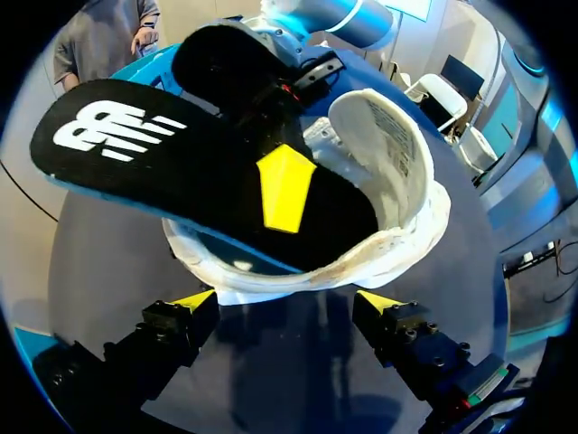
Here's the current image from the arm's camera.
Q1. Judge whether point <150, 197> lies more than 10cm away from the camera.
A1. no

Q2. Judge whether point <416, 285> lies more than 33cm away from the camera.
A2. no

Q3. Judge whether point <401, 80> lies more than 50cm away from the camera.
A3. yes

Q4. Judge whether point <319, 381> lies more than 8.8cm away from the camera.
A4. yes

